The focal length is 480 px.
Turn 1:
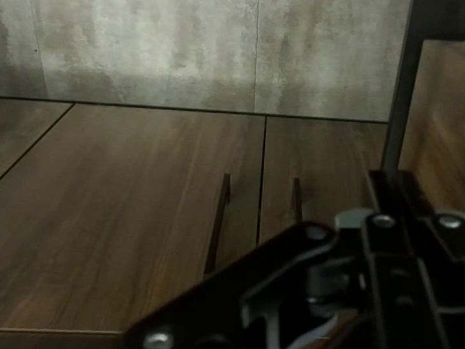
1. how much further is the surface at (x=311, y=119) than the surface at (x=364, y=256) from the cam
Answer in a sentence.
The camera's distance to the surface at (x=311, y=119) is greater than its distance to the surface at (x=364, y=256) by 89.1 cm.
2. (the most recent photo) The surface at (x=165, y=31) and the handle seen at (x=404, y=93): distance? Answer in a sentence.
From the surface at (x=165, y=31) to the handle seen at (x=404, y=93) it is 81.9 cm.
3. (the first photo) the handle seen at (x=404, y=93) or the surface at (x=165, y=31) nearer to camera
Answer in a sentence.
Looking at the handle seen at (x=404, y=93) and the surface at (x=165, y=31), the camera sits closer to the handle seen at (x=404, y=93).
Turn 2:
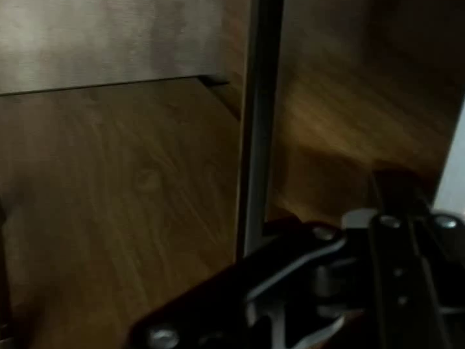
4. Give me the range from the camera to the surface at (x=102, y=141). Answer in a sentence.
By my estimate, the surface at (x=102, y=141) is 68.9 cm from the camera.
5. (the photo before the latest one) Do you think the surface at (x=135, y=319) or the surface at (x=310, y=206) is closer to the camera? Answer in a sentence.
Of the surface at (x=135, y=319) and the surface at (x=310, y=206), the lower depth value goes to the surface at (x=135, y=319).
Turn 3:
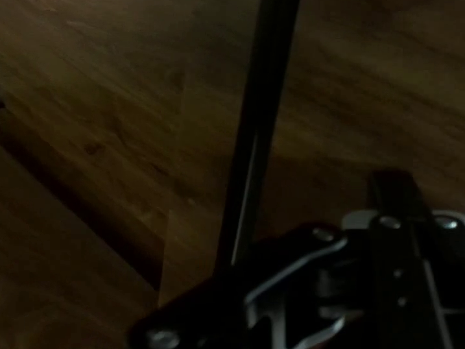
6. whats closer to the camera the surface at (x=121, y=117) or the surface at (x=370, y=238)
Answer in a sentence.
Looking at the surface at (x=121, y=117) and the surface at (x=370, y=238), what sits nearer the lens is the surface at (x=370, y=238).
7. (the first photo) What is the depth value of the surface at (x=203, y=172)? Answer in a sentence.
The camera sees the surface at (x=203, y=172) at a depth of 80.4 cm.
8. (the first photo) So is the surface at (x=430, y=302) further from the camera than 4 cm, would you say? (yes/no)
yes
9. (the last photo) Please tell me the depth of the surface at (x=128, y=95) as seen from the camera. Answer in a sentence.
From where the picture was taken, the surface at (x=128, y=95) is about 51.4 cm away.
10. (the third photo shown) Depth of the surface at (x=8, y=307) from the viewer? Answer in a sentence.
The camera is separated from the surface at (x=8, y=307) by 41.5 cm.
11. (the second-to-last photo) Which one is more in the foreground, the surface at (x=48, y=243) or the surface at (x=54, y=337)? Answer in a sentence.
Of the surface at (x=48, y=243) and the surface at (x=54, y=337), nearest the camera position is the surface at (x=54, y=337).
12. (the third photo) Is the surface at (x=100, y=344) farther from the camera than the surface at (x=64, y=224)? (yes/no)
no
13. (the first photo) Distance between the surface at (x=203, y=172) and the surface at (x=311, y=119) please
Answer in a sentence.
The vector from the surface at (x=203, y=172) to the surface at (x=311, y=119) has a length of 30.9 cm.
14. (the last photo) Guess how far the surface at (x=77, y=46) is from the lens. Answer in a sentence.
The range from the camera to the surface at (x=77, y=46) is 56.6 cm.
